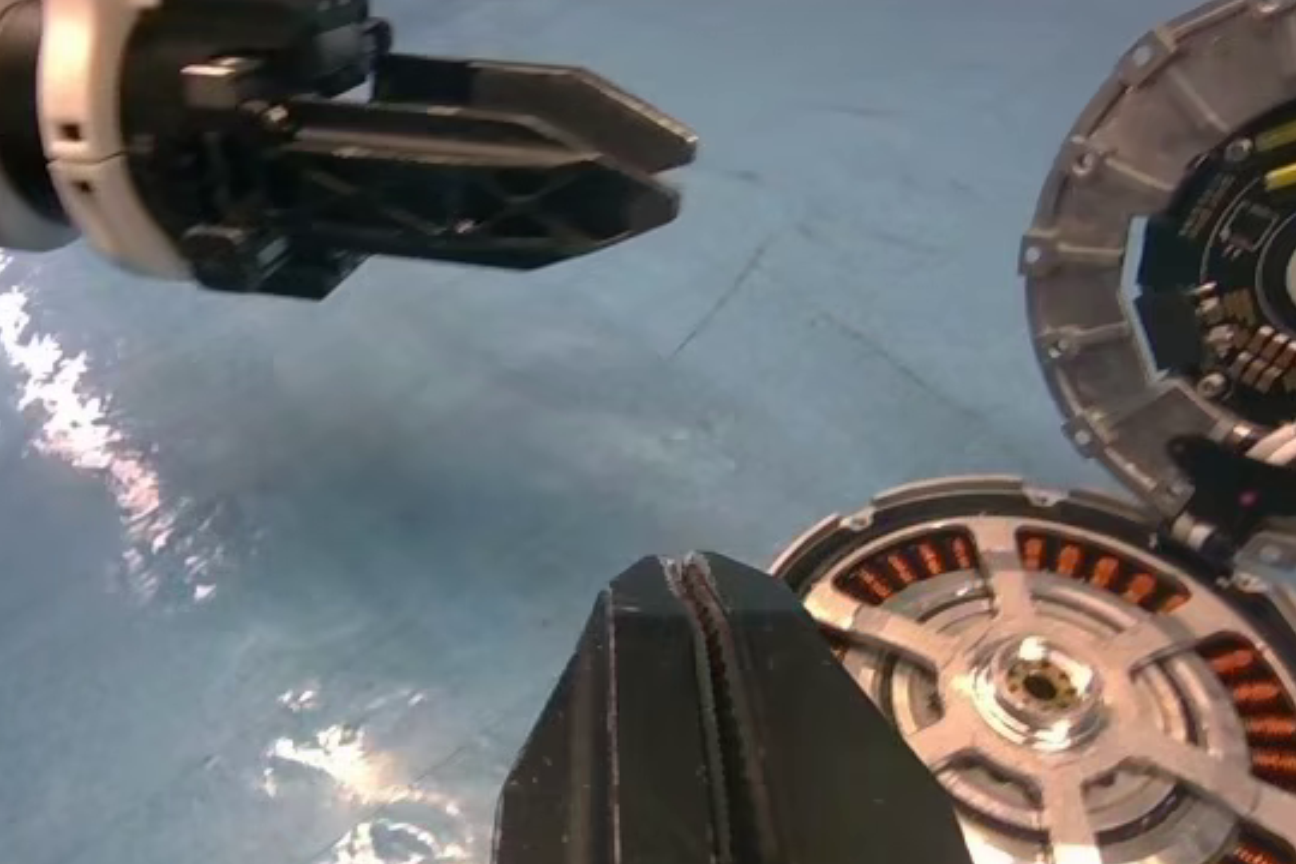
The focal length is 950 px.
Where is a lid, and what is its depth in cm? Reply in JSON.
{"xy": [1186, 248], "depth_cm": 15.4}
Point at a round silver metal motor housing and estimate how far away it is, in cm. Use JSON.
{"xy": [1122, 704], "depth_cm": 14.6}
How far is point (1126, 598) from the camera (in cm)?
16.3
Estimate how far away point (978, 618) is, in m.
0.162
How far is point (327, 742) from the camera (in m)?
0.195
